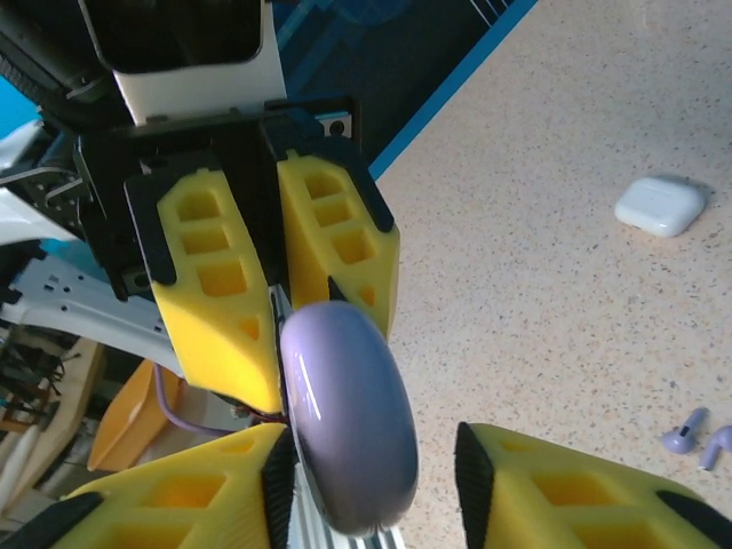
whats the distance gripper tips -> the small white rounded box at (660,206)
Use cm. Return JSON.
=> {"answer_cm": 36}
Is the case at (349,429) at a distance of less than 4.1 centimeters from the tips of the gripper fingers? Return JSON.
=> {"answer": true}
